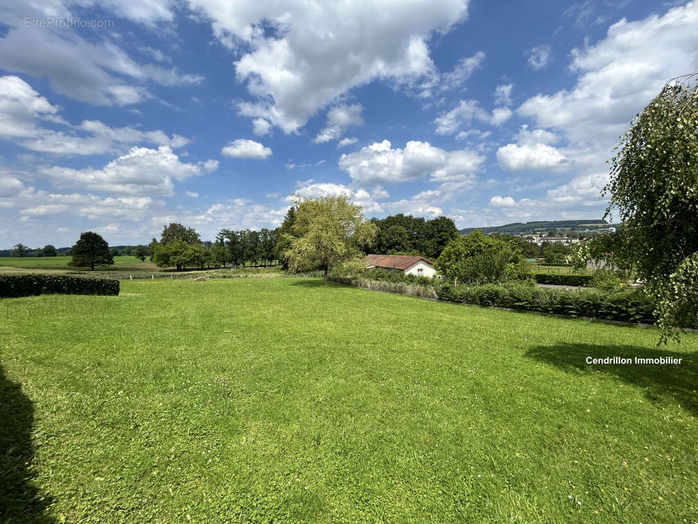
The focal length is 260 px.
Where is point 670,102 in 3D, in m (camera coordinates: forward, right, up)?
(6.03, 7.38, 3.66)

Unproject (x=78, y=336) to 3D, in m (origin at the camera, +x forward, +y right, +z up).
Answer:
(9.12, -9.40, -2.60)

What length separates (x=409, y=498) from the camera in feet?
12.6

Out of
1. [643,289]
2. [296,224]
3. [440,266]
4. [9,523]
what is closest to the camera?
[9,523]

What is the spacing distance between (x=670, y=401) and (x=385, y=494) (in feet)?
23.7

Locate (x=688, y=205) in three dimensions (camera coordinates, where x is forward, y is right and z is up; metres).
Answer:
(5.83, 7.54, 1.26)

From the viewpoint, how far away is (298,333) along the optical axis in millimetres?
11453

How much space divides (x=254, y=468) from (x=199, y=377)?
3.78m

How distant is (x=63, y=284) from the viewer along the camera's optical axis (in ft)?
54.3

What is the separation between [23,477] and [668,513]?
8.85 m

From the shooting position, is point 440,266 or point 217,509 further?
point 440,266

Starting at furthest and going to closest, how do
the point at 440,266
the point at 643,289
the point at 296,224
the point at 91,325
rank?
the point at 440,266
the point at 296,224
the point at 91,325
the point at 643,289

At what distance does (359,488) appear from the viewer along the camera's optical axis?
13.0 ft

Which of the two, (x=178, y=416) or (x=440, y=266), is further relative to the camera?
(x=440, y=266)

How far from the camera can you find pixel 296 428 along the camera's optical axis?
5172mm

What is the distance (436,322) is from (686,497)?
408 inches

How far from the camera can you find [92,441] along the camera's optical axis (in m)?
4.50

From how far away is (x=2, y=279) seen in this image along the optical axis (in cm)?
1390

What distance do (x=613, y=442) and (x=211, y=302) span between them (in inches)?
758

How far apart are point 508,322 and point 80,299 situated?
972 inches

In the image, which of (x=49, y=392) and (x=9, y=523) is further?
(x=49, y=392)

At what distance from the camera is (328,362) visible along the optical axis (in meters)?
8.40

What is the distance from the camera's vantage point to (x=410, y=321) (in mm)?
14266
